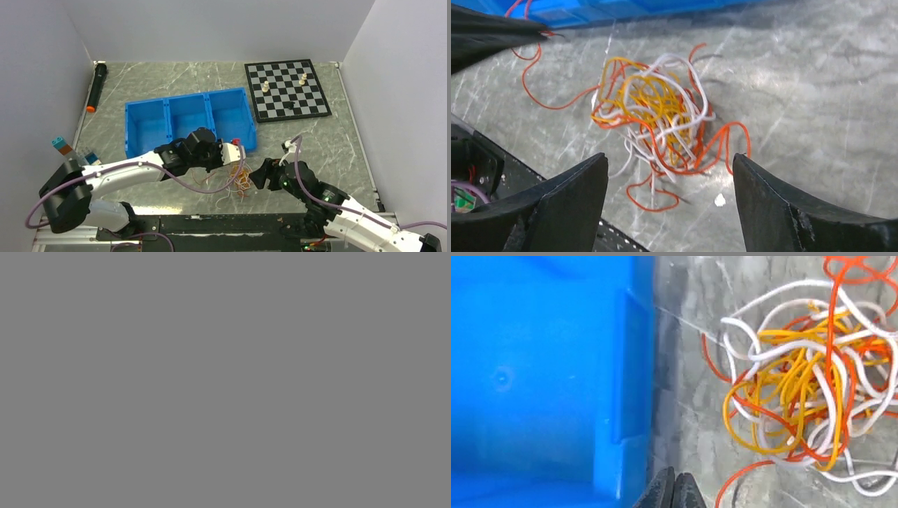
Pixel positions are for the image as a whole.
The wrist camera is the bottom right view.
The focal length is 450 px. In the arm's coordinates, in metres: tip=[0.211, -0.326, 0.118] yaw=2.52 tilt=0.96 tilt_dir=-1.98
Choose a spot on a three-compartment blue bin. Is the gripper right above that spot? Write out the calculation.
Three-compartment blue bin: at (501, 355)
Spot straight below the gripper: (741, 470)
Error right in the image ≈ -0.160 m
Error up in the image ≈ 0.071 m
Image right, in the arm's axes = (cos(yaw), sin(yaw)) = (cos(2.52), sin(2.52)) = (-0.813, 0.582)
Image up, in the arm's axes = (-sin(yaw), cos(yaw)) = (-0.582, -0.813)
Move = error right × image right + error up × image up = -0.160 × (-0.813, 0.582) + 0.071 × (-0.582, -0.813) = (0.089, -0.151) m
Goal = tip + move = (0.211, -0.326) + (0.089, -0.151) = (0.300, -0.477) m
Length of the move = √(0.089² + (-0.151)²) = 0.175 m
Lined up (within 0.02 m)? 0.175 ≥ 0.02, so no
